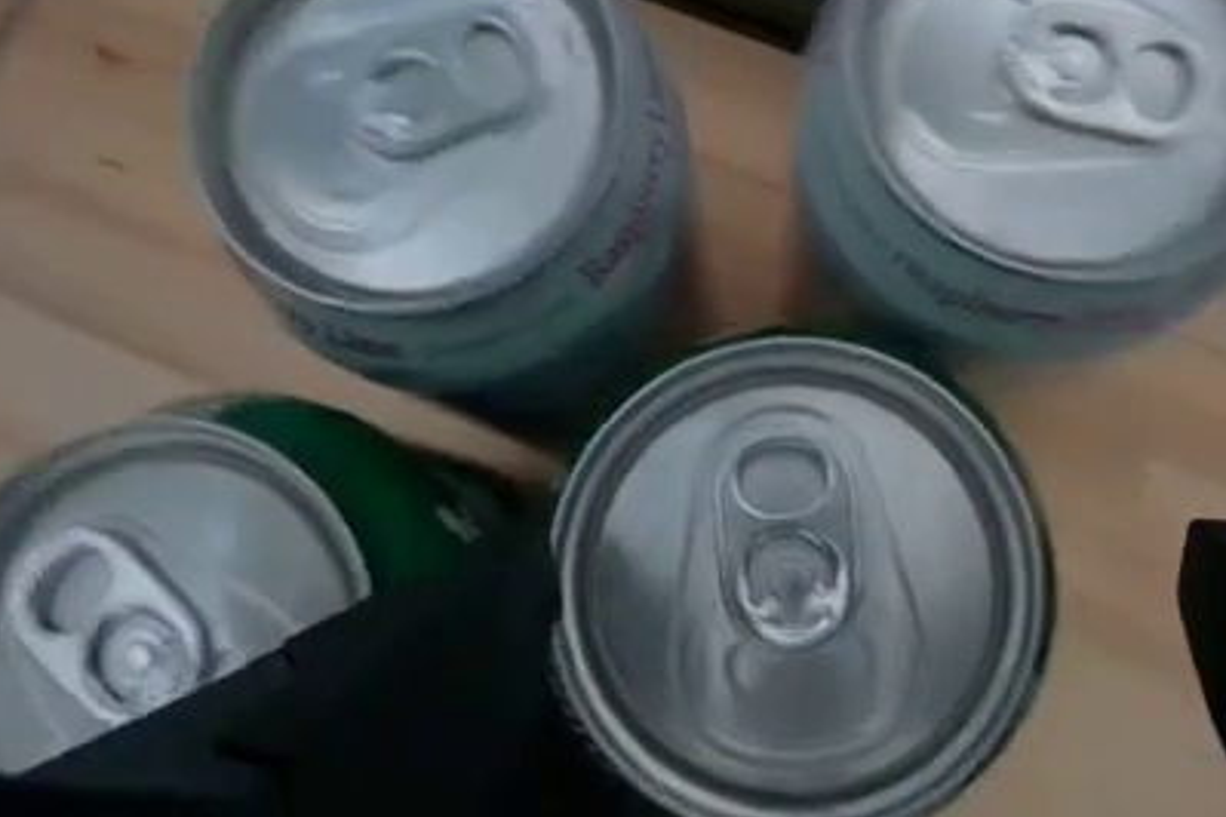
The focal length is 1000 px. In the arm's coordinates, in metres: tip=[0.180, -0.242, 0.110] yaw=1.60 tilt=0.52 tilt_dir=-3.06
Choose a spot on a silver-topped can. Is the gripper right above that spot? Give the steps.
Silver-topped can: at (800, 588)
Where the gripper would land: (843, 562)
Error right in the picture ≈ -0.005 m
Error up in the picture ≈ -0.003 m
Picture right, in the arm's axes = (cos(yaw), sin(yaw)) = (cos(1.60), sin(1.60)) = (-0.029, 1.000)
Picture up, in the arm's axes = (-sin(yaw), cos(yaw)) = (-1.000, -0.029)
Move = error right · picture right + error up · picture up = -0.005 · (-0.029, 1.000) + (-0.003) · (-1.000, -0.029) = (0.003, -0.005) m
New position = tip + move = (0.180, -0.242) + (0.003, -0.005) = (0.183, -0.247) m
Length of the move = √(0.003² + (-0.005)²) = 0.006 m
Lined up (within 0.02 m)? 0.006 < 0.02, so yes
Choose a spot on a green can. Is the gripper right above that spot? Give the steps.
Green can: at (155, 618)
Where the gripper would land: (843, 562)
Error right in the picture ≈ -0.075 m
Error up in the picture ≈ -0.006 m
Picture right, in the arm's axes = (cos(yaw), sin(yaw)) = (cos(1.60), sin(1.60)) = (-0.029, 1.000)
Picture up, in the arm's axes = (-sin(yaw), cos(yaw)) = (-1.000, -0.029)
Move = error right · picture right + error up · picture up = -0.075 · (-0.029, 1.000) + (-0.006) · (-1.000, -0.029) = (0.008, -0.075) m
New position = tip + move = (0.180, -0.242) + (0.008, -0.075) = (0.188, -0.317) m
Length of the move = √(0.008² + (-0.075)²) = 0.075 m
Lined up (within 0.02 m)? 0.075 ≥ 0.02, so no
